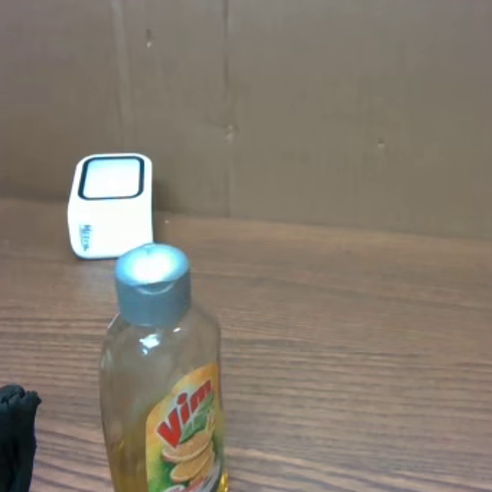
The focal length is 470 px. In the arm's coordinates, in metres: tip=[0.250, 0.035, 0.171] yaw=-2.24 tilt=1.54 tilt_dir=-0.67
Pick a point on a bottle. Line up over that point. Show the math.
Bottle: pixel (159, 364)
Where the gripper would land: below the image
Gap right in the image ≈ -0.050 m
Gap up in the image ≈ 0.084 m
Image right, in the arm's axes = (cos(yaw), sin(yaw)) = (cos(-2.24), sin(-2.24)) = (-0.620, -0.784)
Image up, in the arm's axes = (-sin(yaw), cos(yaw)) = (0.784, -0.620)
Move = gap right × image right + gap up × image up = -0.050 × (-0.620, -0.784) + 0.084 × (0.784, -0.620) = (0.097, -0.013) m
Target = tip + move = (0.250, 0.035) + (0.097, -0.013) = (0.347, 0.022) m
Distance to move = √(0.097² + (-0.013)²) = 0.098 m
Already lined up (within 0.02 m)? 0.098 ≥ 0.02, so no
